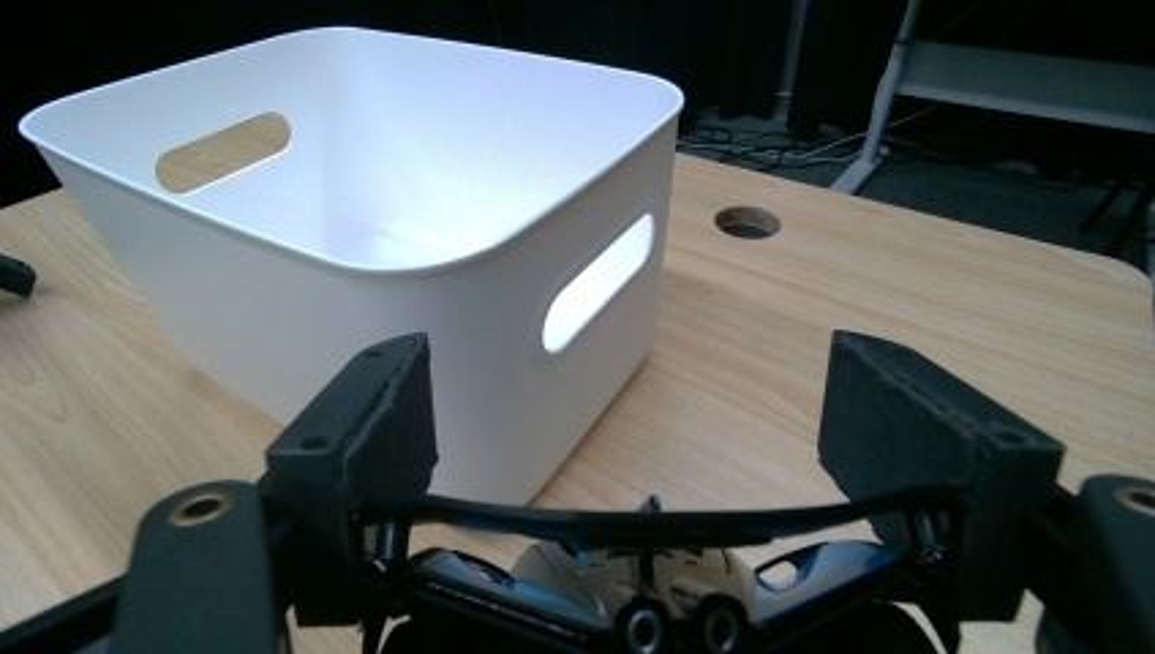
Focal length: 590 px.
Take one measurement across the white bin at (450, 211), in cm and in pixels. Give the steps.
Real span ≈ 25.5 cm
Opposite edges: (87, 216), (659, 298)
Apparent span = √((659 − 87)² + (298 − 216)²) = 578 px
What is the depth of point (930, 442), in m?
0.07
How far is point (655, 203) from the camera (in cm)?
24.8
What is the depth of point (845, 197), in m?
0.48
